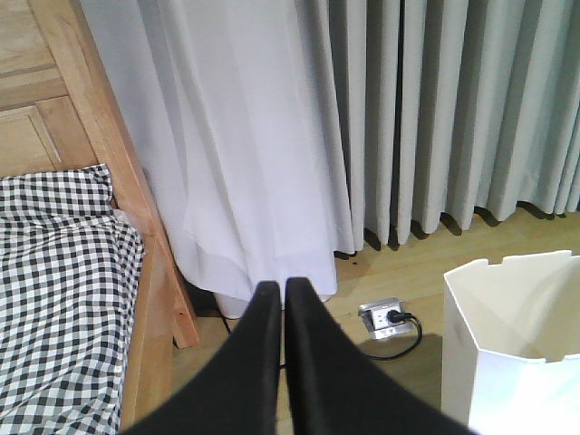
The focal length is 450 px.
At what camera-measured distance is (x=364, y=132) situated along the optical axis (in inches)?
49.75

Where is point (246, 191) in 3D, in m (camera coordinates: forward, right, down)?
(1.065, -0.081, -0.015)

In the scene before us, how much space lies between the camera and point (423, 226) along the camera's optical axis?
4.793 feet

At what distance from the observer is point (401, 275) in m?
1.388

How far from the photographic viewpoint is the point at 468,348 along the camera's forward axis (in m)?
0.648

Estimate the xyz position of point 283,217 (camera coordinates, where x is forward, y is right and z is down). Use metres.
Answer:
(1.135, 0.006, 0.050)

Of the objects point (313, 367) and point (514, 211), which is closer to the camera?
point (313, 367)

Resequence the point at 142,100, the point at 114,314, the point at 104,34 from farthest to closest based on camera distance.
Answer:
the point at 142,100
the point at 104,34
the point at 114,314

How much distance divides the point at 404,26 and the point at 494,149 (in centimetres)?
54.2

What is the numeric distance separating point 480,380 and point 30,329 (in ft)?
2.169

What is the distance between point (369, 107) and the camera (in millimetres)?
1230

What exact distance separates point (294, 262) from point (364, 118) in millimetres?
427

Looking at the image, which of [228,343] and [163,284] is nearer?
[228,343]

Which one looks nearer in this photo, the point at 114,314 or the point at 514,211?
the point at 114,314

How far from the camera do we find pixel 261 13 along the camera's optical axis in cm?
91.8

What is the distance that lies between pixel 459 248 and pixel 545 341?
0.631 meters

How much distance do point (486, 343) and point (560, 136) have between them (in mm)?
812

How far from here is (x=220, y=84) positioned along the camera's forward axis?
0.951 meters

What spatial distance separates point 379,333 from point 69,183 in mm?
855

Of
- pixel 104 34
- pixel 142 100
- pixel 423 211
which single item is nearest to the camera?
pixel 104 34

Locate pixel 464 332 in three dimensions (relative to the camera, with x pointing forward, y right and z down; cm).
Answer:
(65.1, 26.4, 19.3)

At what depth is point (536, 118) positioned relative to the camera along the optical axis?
1.282 m

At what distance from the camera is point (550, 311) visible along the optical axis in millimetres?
791
